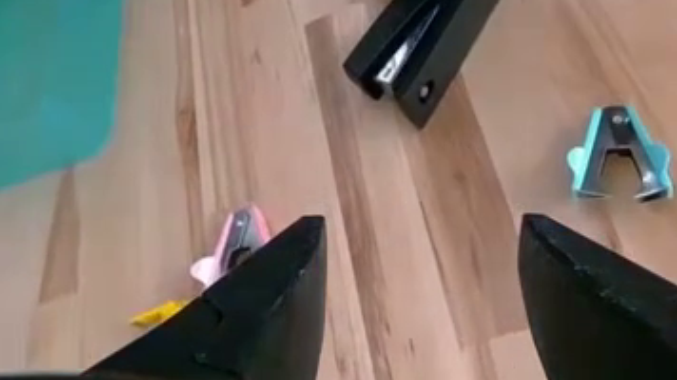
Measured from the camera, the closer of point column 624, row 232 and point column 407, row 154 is point column 624, row 232.
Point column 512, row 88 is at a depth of 33.5 cm.
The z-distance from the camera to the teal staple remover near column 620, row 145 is 28.7 cm.
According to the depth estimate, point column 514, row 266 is 30.2 cm from the camera.
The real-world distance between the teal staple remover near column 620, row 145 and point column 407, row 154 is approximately 11.3 cm.
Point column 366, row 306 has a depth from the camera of 32.5 cm.
